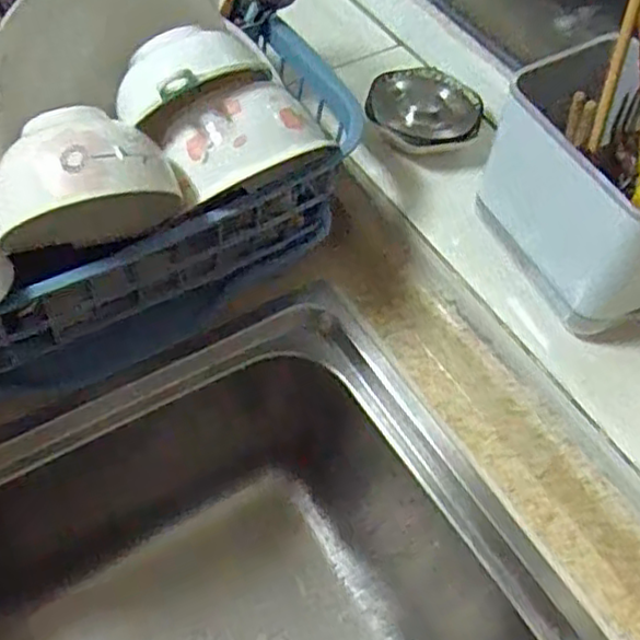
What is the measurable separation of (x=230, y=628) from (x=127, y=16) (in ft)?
1.685

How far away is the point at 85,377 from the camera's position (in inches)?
21.18

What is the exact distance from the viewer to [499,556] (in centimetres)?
51.8

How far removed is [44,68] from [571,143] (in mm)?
329

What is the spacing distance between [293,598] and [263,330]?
264 mm

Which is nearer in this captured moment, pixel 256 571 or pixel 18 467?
pixel 18 467

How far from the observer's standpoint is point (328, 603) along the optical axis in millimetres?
684

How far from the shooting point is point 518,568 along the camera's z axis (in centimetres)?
51.1

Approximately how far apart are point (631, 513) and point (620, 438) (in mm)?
52

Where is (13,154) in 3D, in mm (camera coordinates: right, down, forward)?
(-172, -93, 408)

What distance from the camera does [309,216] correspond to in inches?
22.00

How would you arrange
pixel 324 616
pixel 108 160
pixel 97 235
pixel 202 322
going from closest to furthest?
pixel 108 160 → pixel 97 235 → pixel 202 322 → pixel 324 616

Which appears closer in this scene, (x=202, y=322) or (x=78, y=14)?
(x=78, y=14)

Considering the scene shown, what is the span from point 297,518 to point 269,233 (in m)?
0.312

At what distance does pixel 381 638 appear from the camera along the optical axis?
0.667 meters

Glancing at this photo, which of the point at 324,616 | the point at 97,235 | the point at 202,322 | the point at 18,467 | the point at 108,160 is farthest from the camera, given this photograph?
the point at 324,616

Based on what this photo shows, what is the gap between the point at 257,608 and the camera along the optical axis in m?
0.679

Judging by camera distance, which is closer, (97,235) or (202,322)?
(97,235)

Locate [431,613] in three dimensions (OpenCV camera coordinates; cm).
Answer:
(9.1, 23.8, 61.4)

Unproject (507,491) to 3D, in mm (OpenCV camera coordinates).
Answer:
(132, 121, 532)

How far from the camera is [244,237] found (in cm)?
52.2

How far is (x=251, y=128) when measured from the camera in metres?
0.451

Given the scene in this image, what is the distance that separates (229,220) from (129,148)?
8.9cm
